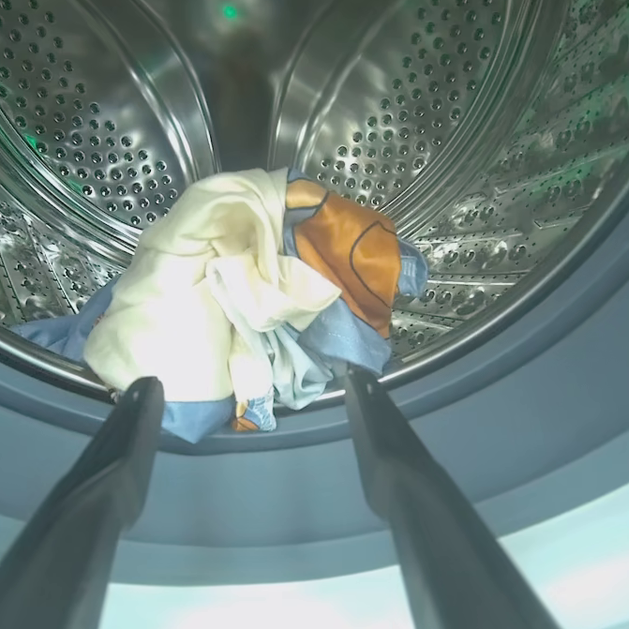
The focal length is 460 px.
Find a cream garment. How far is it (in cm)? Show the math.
Location: (211, 279)
Opposite edges: (140, 238), (270, 329)
Size in the image = sqrt((270 - 140)**2 + (329 - 238)**2) = 159 px
Physical size ~ 6.3 cm
Distance = focal length * physical size / size in the image = 460 * 6.3 / 159 = 18.2 cm
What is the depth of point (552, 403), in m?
0.158
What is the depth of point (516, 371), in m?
0.175
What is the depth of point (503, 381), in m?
0.177
